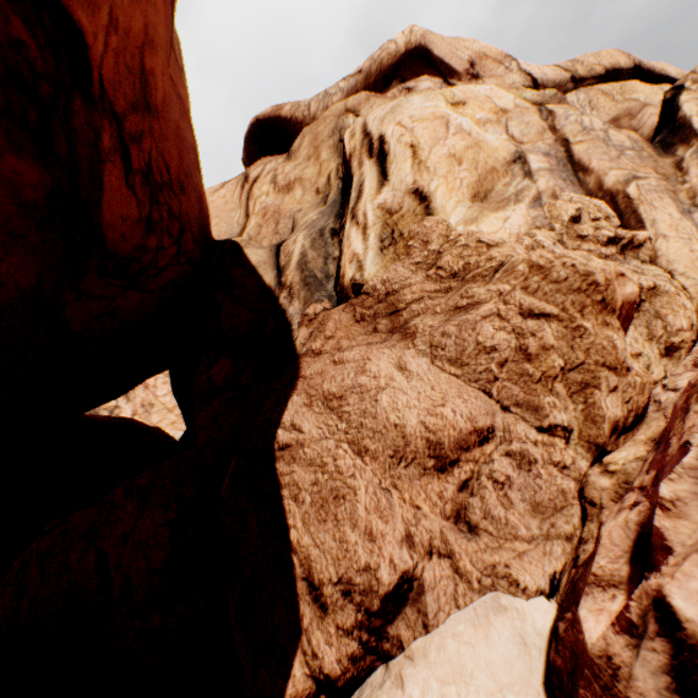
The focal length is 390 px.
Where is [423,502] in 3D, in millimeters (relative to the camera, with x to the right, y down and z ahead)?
(666, 1385, 3474)

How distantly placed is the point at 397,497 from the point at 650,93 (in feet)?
59.2

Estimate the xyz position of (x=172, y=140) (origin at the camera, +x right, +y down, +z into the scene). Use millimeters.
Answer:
(-2631, -3097, 5956)

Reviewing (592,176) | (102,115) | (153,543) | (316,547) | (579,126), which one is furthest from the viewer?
(579,126)

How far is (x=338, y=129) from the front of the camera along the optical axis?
962 cm

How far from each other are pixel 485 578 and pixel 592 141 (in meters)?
7.46

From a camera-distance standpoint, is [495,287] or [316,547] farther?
[495,287]

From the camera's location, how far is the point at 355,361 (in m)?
4.40

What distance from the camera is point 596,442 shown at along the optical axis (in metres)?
3.50

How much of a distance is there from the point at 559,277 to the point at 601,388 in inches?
44.4

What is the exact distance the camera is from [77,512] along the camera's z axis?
6.06 meters

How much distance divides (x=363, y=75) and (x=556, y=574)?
13.7 metres

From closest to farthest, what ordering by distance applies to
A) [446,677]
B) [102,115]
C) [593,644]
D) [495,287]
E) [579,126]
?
[593,644]
[446,677]
[495,287]
[102,115]
[579,126]

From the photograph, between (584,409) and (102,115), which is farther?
(102,115)

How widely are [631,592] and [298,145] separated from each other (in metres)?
10.5

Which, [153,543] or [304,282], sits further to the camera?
[304,282]

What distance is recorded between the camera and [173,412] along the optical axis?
2999 cm

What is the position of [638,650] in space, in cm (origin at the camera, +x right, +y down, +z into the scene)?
(139, 145, 182)

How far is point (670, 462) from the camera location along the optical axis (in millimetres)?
2319

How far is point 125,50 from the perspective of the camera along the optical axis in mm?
4750

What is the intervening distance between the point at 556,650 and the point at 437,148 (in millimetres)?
6148

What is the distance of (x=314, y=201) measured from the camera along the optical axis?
8.96 metres

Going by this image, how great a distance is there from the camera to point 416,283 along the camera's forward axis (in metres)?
4.94
